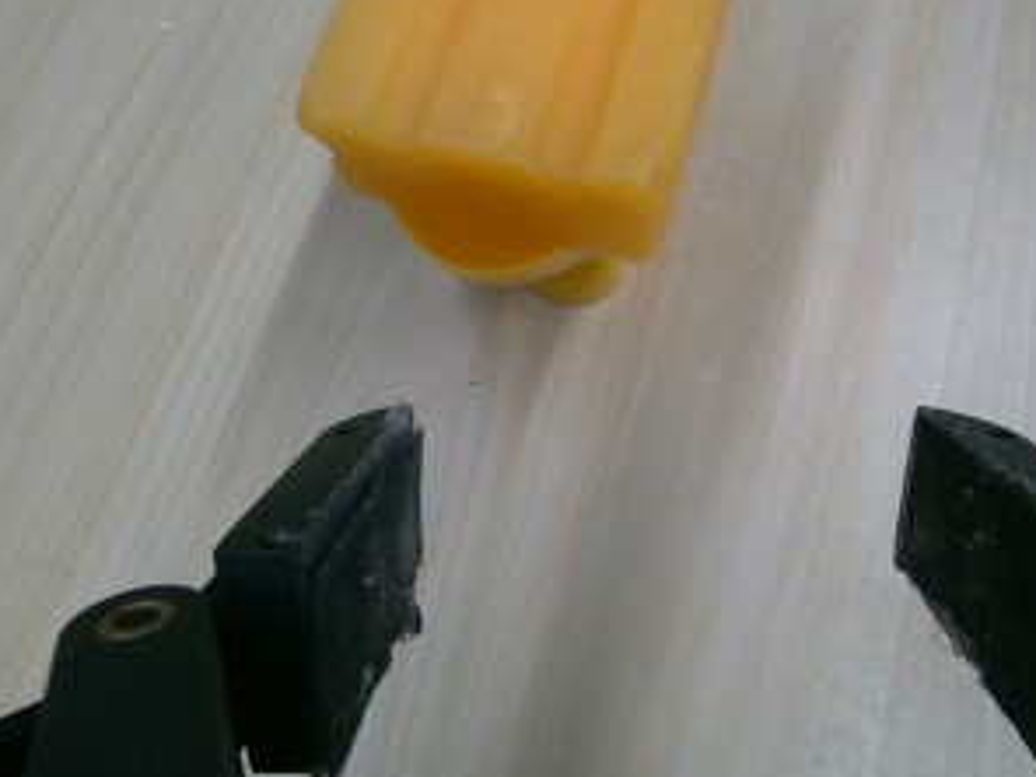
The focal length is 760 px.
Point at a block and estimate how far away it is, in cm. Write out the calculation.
Location: (530, 120)
Opposite edges: (327, 147), (687, 147)
Size in pixels = 687 - 327 = 360 px
True size ≈ 6.7 cm
Depth = focal length × true size / size in pixels = 760 × 6.7 / 360 = 14.1 cm
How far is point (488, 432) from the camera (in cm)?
20.8
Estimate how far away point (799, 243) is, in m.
0.22
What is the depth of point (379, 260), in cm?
22.4
